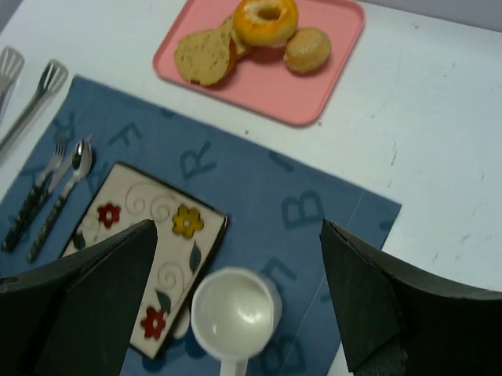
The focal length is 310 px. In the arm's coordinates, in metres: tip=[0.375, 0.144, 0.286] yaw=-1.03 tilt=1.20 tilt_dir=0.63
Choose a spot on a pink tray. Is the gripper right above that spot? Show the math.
Pink tray: at (260, 86)
Spot straight below the gripper: (289, 265)
Error right in the picture ≈ -0.036 m
Error up in the picture ≈ 0.271 m
Picture right, in the arm's axes = (cos(yaw), sin(yaw)) = (cos(-1.03), sin(-1.03)) = (0.515, -0.857)
Picture up, in the arm's axes = (-sin(yaw), cos(yaw)) = (0.857, 0.515)
Move = error right · picture right + error up · picture up = -0.036 · (0.515, -0.857) + 0.271 · (0.857, 0.515) = (0.214, 0.170) m
Target = tip + move = (0.375, 0.144) + (0.214, 0.170) = (0.589, 0.314) m
Distance to move = √(0.214² + 0.170²) = 0.273 m
Lined up (within 0.02 m)? 0.273 ≥ 0.02, so no
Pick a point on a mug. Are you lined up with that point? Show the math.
Mug: at (236, 303)
Spot straight below the gripper: (289, 265)
Error right in the picture ≈ -0.059 m
Error up in the picture ≈ -0.045 m
Picture right, in the arm's axes = (cos(yaw), sin(yaw)) = (cos(-1.03), sin(-1.03)) = (0.515, -0.857)
Picture up, in the arm's axes = (-sin(yaw), cos(yaw)) = (0.857, 0.515)
Move = error right · picture right + error up · picture up = -0.059 · (0.515, -0.857) + (-0.045) · (0.857, 0.515) = (-0.069, 0.027) m
Target = tip + move = (0.375, 0.144) + (-0.069, 0.027) = (0.306, 0.171) m
Distance to move = √((-0.069)² + 0.027²) = 0.074 m
Lined up (within 0.02 m)? 0.074 ≥ 0.02, so no
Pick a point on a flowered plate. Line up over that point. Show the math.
Flowered plate: at (190, 227)
Spot straight below the gripper: (289, 265)
Error right in the picture ≈ -0.135 m
Error up in the picture ≈ 0.052 m
Picture right, in the arm's axes = (cos(yaw), sin(yaw)) = (cos(-1.03), sin(-1.03)) = (0.515, -0.857)
Picture up, in the arm's axes = (-sin(yaw), cos(yaw)) = (0.857, 0.515)
Move = error right · picture right + error up · picture up = -0.135 · (0.515, -0.857) + 0.052 · (0.857, 0.515) = (-0.025, 0.142) m
Target = tip + move = (0.375, 0.144) + (-0.025, 0.142) = (0.350, 0.286) m
Distance to move = √((-0.025)² + 0.142²) = 0.144 m
Already lined up (within 0.02 m)? 0.144 ≥ 0.02, so no
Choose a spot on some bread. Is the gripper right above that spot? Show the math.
Bread: at (205, 54)
Spot straight below the gripper: (289, 265)
Error right in the picture ≈ -0.117 m
Error up in the picture ≈ 0.315 m
Picture right, in the arm's axes = (cos(yaw), sin(yaw)) = (cos(-1.03), sin(-1.03)) = (0.515, -0.857)
Picture up, in the arm's axes = (-sin(yaw), cos(yaw)) = (0.857, 0.515)
Move = error right · picture right + error up · picture up = -0.117 · (0.515, -0.857) + 0.315 · (0.857, 0.515) = (0.210, 0.262) m
Target = tip + move = (0.375, 0.144) + (0.210, 0.262) = (0.585, 0.406) m
Distance to move = √(0.210² + 0.262²) = 0.336 m
Lined up (within 0.02 m)? 0.336 ≥ 0.02, so no
